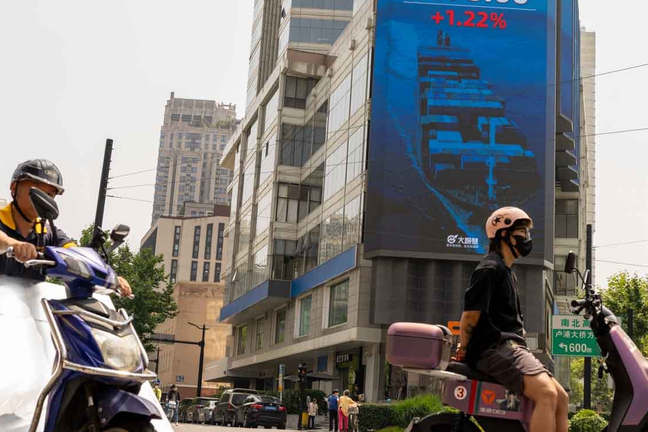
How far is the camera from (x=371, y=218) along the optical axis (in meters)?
44.1

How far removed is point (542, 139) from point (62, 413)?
40886mm

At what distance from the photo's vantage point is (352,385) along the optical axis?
47.7 m

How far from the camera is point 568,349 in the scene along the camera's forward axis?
1161 inches

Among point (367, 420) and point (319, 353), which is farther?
point (319, 353)

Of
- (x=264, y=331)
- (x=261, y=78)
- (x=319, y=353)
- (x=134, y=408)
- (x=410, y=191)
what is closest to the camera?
(x=134, y=408)

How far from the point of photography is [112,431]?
4.50 meters

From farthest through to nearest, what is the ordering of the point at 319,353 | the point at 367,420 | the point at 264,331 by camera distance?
1. the point at 264,331
2. the point at 319,353
3. the point at 367,420

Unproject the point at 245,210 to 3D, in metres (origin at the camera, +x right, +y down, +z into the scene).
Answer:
(-5.34, -0.40, 67.24)

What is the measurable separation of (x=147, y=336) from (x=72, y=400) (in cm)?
4488

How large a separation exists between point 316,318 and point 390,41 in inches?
591

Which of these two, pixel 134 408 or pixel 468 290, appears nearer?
pixel 134 408

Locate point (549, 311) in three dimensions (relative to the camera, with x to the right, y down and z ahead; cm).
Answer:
(1078, 455, 4697)

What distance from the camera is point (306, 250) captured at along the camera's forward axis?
55.5 m

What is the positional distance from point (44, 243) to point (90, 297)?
36 centimetres

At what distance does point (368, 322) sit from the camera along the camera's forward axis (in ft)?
146

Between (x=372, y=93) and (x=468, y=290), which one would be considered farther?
(x=372, y=93)

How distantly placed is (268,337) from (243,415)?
26.8 meters

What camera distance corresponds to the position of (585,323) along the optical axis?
97.9 feet

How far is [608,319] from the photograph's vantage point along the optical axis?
6.82 m

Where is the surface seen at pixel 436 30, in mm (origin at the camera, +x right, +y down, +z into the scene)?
(5201, -8600, 45446)

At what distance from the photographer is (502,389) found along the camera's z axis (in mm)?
6455

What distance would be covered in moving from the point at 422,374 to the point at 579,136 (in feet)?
173
